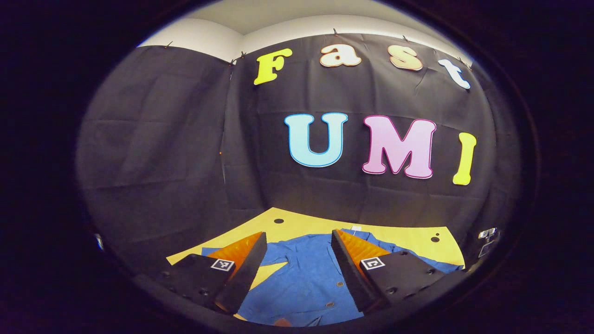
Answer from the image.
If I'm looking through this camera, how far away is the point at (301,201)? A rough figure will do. Estimated at 87 centimetres.
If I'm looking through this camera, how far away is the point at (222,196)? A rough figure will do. Estimated at 95 centimetres.
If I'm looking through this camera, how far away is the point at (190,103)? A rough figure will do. Estimated at 66 centimetres.
